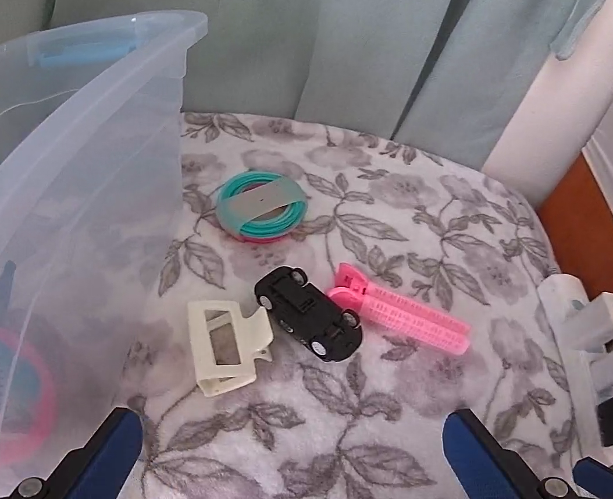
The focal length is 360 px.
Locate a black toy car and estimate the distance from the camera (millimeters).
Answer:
(309, 313), 216 millimeters

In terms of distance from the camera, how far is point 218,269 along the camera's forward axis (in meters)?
0.252

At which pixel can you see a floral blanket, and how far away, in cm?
[320, 491], 16.3 cm

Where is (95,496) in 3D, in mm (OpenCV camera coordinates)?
(-52, 58, 60)

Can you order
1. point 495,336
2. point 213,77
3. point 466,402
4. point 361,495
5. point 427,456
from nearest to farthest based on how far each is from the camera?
1. point 361,495
2. point 427,456
3. point 466,402
4. point 495,336
5. point 213,77

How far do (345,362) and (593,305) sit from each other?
20.6cm

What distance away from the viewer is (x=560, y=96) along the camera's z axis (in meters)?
0.314

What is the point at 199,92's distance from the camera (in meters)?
0.354

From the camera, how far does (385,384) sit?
213 mm

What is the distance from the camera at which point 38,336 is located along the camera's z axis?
9.6 centimetres

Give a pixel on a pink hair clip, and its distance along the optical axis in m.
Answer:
(399, 310), 0.228 m

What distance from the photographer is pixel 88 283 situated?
0.135m

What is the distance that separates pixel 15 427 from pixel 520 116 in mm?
502

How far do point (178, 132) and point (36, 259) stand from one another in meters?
0.149

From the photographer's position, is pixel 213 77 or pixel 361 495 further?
pixel 213 77

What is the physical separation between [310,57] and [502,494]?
0.360m

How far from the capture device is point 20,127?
220 millimetres

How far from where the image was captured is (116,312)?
0.174m

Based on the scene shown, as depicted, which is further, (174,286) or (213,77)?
(213,77)

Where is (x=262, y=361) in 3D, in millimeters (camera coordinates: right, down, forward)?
(-27, 69, 212)

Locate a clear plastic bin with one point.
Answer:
[18,234]
